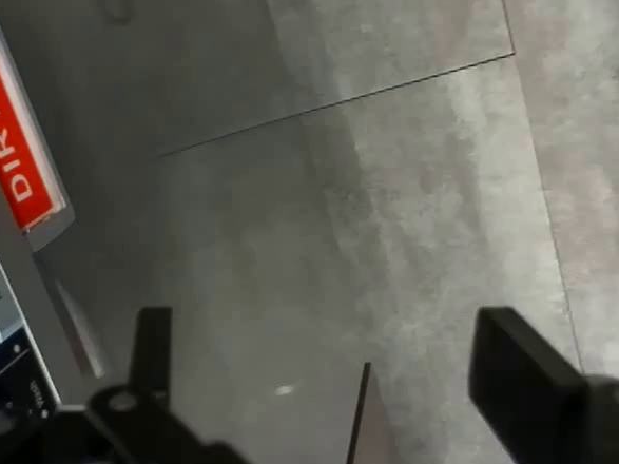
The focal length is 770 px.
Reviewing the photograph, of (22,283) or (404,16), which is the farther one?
(404,16)

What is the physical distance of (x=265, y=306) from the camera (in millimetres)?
1054

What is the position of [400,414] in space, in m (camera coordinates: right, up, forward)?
(0.123, -0.255, 1.106)

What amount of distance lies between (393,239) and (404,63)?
8.76 inches

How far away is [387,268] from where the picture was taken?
1038 millimetres

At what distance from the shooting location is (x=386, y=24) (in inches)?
36.86

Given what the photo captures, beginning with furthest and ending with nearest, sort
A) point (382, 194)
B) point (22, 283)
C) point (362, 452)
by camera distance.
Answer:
point (382, 194) > point (362, 452) > point (22, 283)

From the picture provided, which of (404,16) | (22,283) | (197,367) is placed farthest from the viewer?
(197,367)

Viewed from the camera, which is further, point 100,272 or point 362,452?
point 100,272

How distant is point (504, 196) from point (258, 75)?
333 millimetres

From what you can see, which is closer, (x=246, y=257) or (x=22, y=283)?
(x=22, y=283)

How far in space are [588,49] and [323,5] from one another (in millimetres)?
298

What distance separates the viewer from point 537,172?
3.211 feet

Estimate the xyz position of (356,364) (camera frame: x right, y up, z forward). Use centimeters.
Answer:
(6.3, -18.2, 108.2)

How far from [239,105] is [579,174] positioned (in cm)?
41.1

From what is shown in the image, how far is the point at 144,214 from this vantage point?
100.8 centimetres

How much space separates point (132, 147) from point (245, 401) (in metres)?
0.394

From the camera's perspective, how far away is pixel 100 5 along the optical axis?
92.8 cm

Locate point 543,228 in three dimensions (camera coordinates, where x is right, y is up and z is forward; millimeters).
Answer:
(279, 4, 997)

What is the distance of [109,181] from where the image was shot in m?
0.991

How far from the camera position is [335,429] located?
3.651 ft

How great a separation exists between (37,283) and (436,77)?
2.418 feet

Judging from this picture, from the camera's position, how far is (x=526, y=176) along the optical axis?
3.210ft
